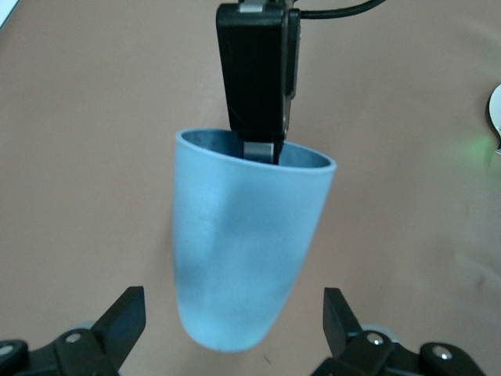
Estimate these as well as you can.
width of the light-blue cup (m)? No need to be exact. Leave out the unit.
=> 0.10
How far away does the light-blue cup sit from the point where this was shot (m)? No need to be exact. Leave out the unit.
=> 0.20
